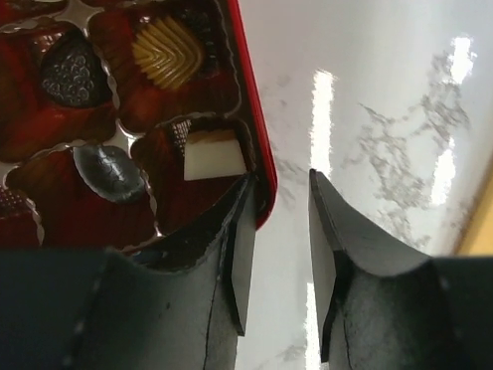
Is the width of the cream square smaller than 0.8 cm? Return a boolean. False
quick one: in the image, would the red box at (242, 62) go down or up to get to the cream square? Down.
